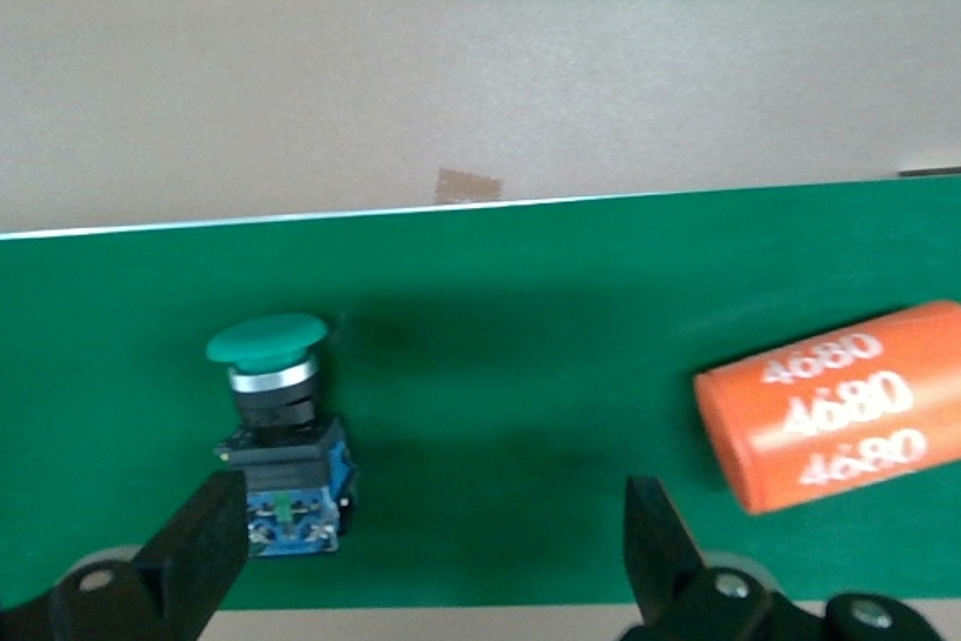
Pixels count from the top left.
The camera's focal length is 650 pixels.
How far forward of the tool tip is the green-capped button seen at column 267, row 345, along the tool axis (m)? That'd be 0.051 meters.
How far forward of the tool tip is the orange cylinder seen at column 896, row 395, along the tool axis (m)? That'd be 0.031 meters.
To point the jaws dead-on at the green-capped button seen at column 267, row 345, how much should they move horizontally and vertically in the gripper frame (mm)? You'd move 60 millimeters to the left and 25 millimeters up.
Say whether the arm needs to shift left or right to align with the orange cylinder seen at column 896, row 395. Right.
